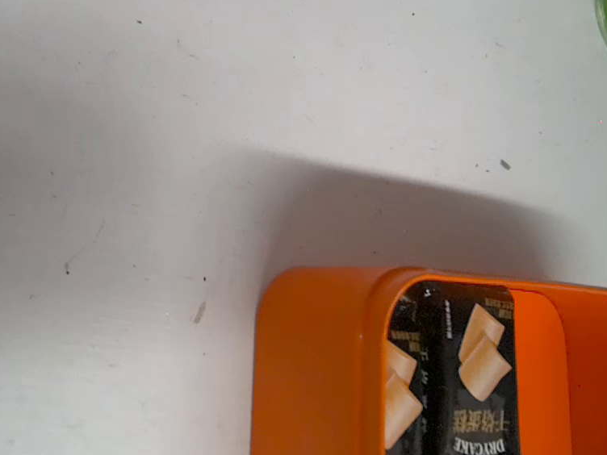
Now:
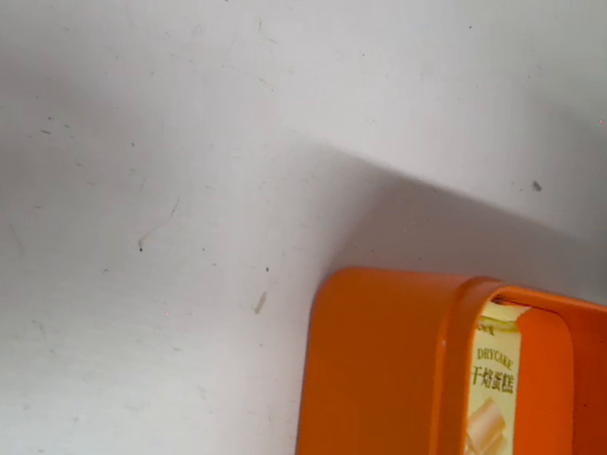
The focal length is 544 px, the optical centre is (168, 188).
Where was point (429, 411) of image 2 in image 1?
[352, 407]
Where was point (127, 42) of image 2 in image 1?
[39, 76]
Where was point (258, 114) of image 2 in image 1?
[183, 128]
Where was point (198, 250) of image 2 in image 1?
[128, 267]
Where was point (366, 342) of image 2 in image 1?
[301, 343]
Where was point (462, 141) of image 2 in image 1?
[414, 129]
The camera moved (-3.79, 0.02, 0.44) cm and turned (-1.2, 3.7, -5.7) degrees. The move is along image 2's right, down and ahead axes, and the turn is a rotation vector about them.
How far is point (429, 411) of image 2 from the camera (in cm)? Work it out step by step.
Match in image 1: (352, 407)
Lens distortion: small, but non-square pixels can throw off triangulation
Depth ≈ 15.5 cm
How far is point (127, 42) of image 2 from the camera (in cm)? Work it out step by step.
Match in image 1: (39, 76)
Lens distortion: small, but non-square pixels can throw off triangulation
Depth ≈ 17.3 cm
